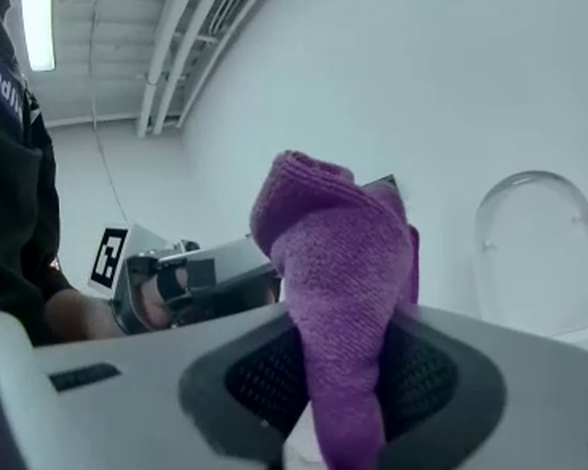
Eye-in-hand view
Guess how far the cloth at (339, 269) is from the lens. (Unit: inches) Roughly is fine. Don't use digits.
three inches

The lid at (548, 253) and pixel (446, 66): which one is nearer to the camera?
the lid at (548, 253)

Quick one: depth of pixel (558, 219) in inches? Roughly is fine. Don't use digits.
sixteen inches

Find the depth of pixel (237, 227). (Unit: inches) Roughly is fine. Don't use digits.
eighty-four inches

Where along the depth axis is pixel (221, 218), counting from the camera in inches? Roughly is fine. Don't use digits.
ninety-two inches

